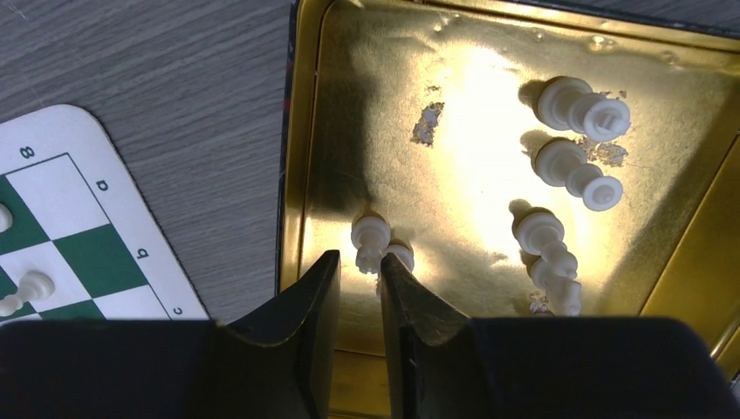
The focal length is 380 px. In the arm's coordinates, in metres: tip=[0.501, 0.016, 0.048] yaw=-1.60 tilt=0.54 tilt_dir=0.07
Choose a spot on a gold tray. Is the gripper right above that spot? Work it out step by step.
Gold tray: at (393, 57)
Spot straight below the gripper: (358, 255)
Offset right in the image ≈ 0.014 m
Offset up in the image ≈ 0.075 m
Image right, in the arm's axes = (cos(yaw), sin(yaw)) = (cos(-1.60), sin(-1.60)) = (-0.029, -1.000)
Image up, in the arm's axes = (-sin(yaw), cos(yaw)) = (1.000, -0.029)
Move = offset right × image right + offset up × image up = 0.014 × (-0.029, -1.000) + 0.075 × (1.000, -0.029) = (0.075, -0.016) m
Goal = tip + move = (0.501, 0.016) + (0.075, -0.016) = (0.576, 0.000) m
Distance to move = √(0.075² + (-0.016)²) = 0.077 m
Lined up (within 0.02 m)? 0.077 ≥ 0.02, so no
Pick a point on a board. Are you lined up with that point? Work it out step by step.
Board: at (83, 237)
Spot straight below the gripper: (358, 255)
Offset right in the image ≈ -0.142 m
Offset up in the image ≈ -0.007 m (measured parallel to the ground, though from here the point appears above the landing spot)
Image right, in the arm's axes = (cos(yaw), sin(yaw)) = (cos(-1.60), sin(-1.60)) = (-0.029, -1.000)
Image up, in the arm's axes = (-sin(yaw), cos(yaw)) = (1.000, -0.029)
Move = offset right × image right + offset up × image up = -0.142 × (-0.029, -1.000) + (-0.007) × (1.000, -0.029) = (-0.003, 0.142) m
Goal = tip + move = (0.501, 0.016) + (-0.003, 0.142) = (0.498, 0.158) m
Distance to move = √((-0.003)² + 0.142²) = 0.142 m
Lined up (within 0.02 m)? 0.142 ≥ 0.02, so no
